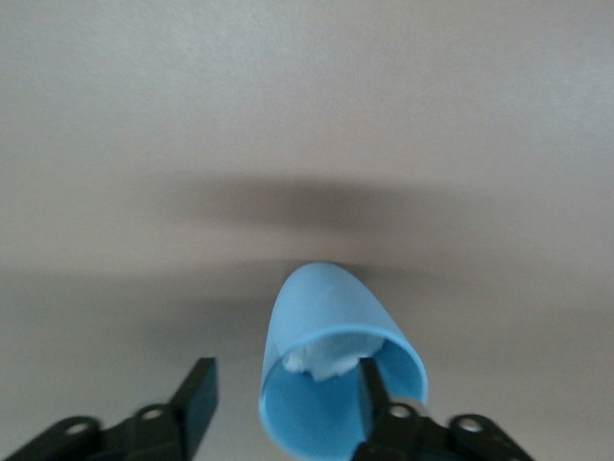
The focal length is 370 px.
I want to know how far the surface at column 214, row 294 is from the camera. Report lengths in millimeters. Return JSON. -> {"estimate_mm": 264}
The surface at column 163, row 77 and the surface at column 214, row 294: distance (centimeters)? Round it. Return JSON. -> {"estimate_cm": 14}
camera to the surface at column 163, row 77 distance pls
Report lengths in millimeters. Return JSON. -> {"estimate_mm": 216}
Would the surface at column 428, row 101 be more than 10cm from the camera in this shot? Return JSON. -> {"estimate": true}
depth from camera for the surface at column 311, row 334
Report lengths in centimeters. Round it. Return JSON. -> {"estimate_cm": 16}
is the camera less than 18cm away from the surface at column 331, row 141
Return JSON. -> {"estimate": false}
